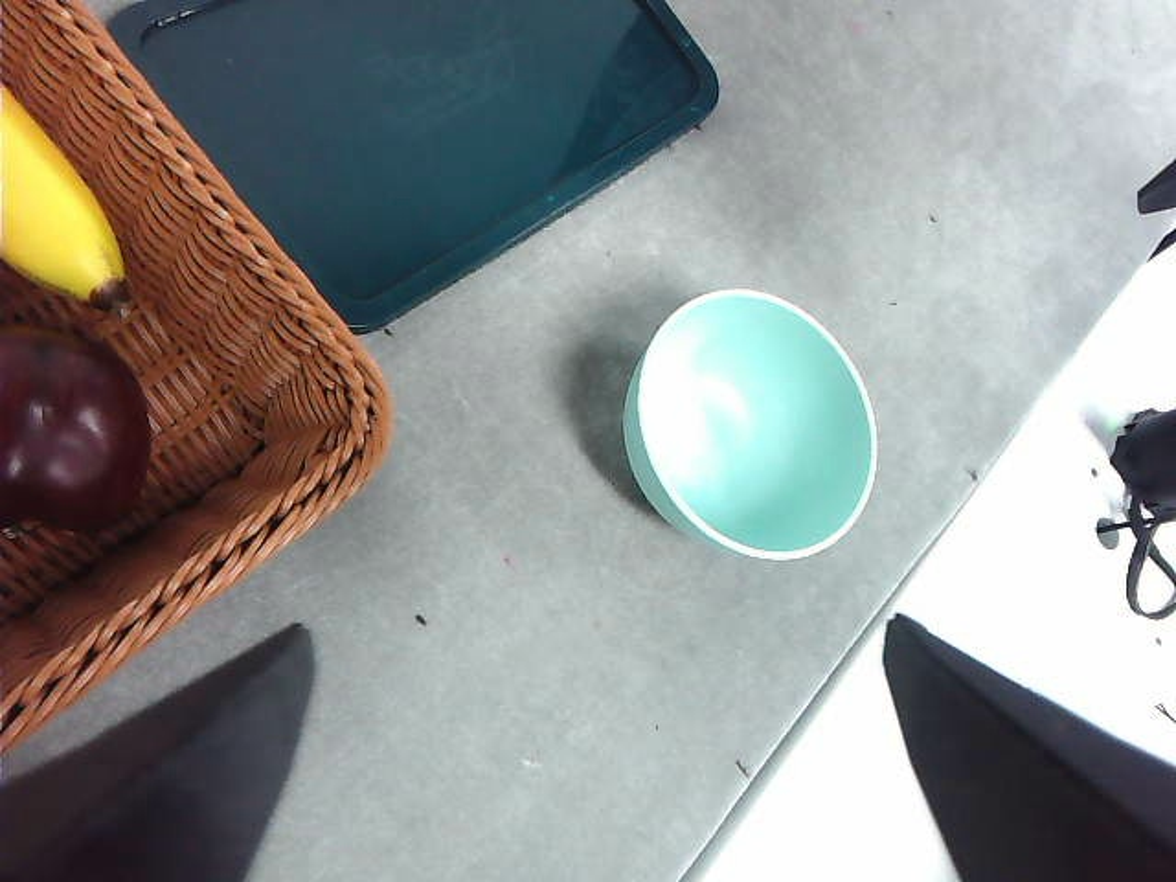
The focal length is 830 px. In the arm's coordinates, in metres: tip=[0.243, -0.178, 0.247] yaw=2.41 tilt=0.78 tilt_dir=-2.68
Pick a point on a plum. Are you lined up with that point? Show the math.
Plum: at (65, 432)
Where the gripper would land if it went straight down: (405, 709)
Offset right in the image ≈ -0.112 m
Offset up in the image ≈ 0.073 m
Image right, in the arm's axes = (cos(yaw), sin(yaw)) = (cos(2.41), sin(2.41)) = (-0.744, 0.668)
Image up, in the arm's axes = (-sin(yaw), cos(yaw)) = (-0.668, -0.744)
Move = offset right × image right + offset up × image up = -0.112 × (-0.744, 0.668) + 0.073 × (-0.668, -0.744) = (0.035, -0.129) m
New position = tip + move = (0.243, -0.178) + (0.035, -0.129) = (0.278, -0.307) m
Length of the move = √(0.035² + (-0.129)²) = 0.134 m
Lined up (within 0.02 m)? 0.134 ≥ 0.02, so no
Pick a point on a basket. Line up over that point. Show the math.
Basket: at (241, 423)
Where the gripper would land if it went straight down: (405, 709)
Offset right in the image ≈ -0.071 m
Offset up in the image ≈ 0.103 m
Image right, in the arm's axes = (cos(yaw), sin(yaw)) = (cos(2.41), sin(2.41)) = (-0.744, 0.668)
Image up, in the arm's axes = (-sin(yaw), cos(yaw)) = (-0.668, -0.744)
Move = offset right × image right + offset up × image up = -0.071 × (-0.744, 0.668) + 0.103 × (-0.668, -0.744) = (-0.016, -0.124) m
New position = tip + move = (0.243, -0.178) + (-0.016, -0.124) = (0.227, -0.302) m
Length of the move = √((-0.016)² + (-0.124)²) = 0.125 m
Lined up before the move (within 0.02 m)? 0.125 ≥ 0.02, so no
